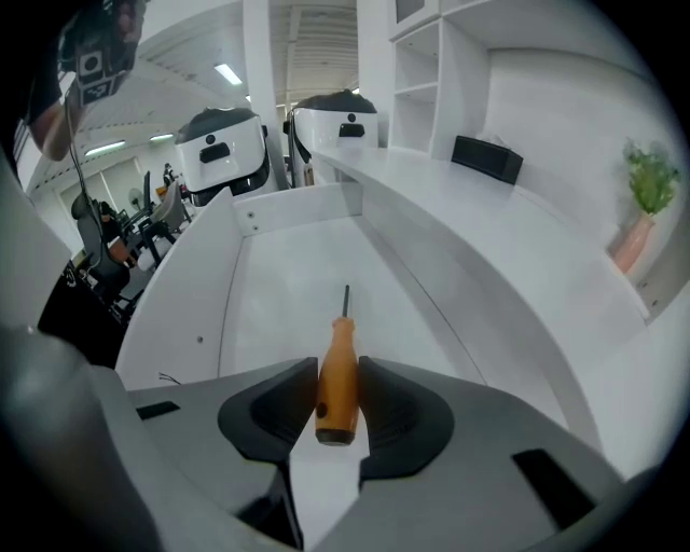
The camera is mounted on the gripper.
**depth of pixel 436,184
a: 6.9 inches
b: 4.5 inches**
a

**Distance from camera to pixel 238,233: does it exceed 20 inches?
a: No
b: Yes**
a

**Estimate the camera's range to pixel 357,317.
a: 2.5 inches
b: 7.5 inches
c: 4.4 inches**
b

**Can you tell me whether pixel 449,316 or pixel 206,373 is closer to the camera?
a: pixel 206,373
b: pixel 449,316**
a

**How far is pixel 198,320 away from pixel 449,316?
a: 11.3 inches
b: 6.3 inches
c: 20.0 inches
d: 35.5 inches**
a

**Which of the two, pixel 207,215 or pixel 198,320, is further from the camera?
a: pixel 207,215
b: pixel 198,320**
a

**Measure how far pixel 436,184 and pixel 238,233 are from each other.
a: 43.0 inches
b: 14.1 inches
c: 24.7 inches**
b

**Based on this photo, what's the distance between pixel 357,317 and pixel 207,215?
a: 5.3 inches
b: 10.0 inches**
b

